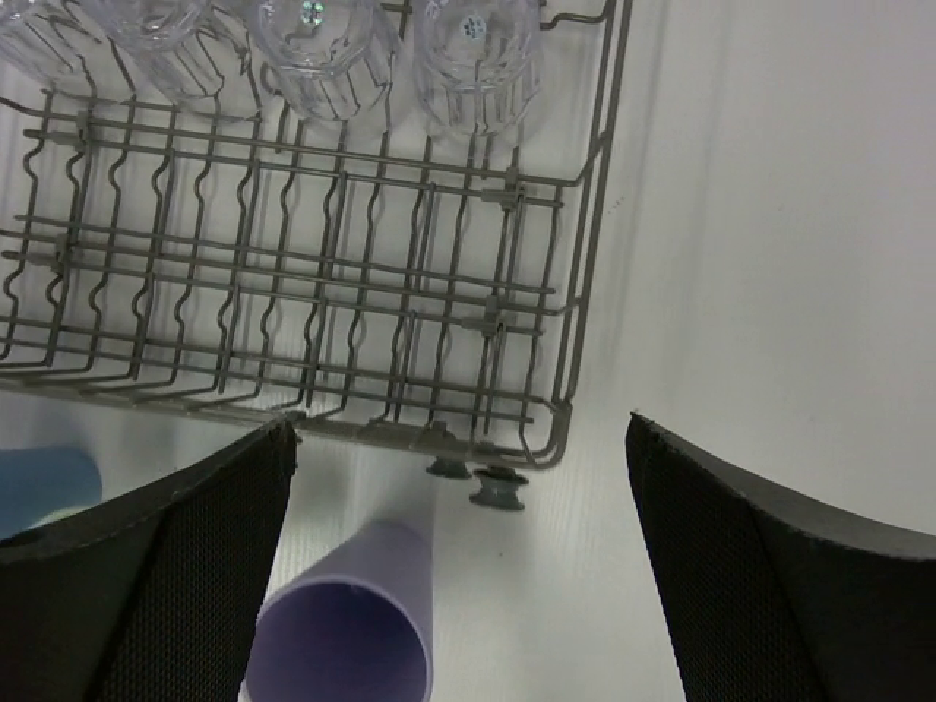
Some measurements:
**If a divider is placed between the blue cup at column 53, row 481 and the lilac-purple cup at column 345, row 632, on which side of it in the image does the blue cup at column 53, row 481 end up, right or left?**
Left

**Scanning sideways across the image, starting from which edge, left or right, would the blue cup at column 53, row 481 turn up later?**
Right

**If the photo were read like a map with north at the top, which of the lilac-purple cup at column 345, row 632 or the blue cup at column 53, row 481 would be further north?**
The blue cup

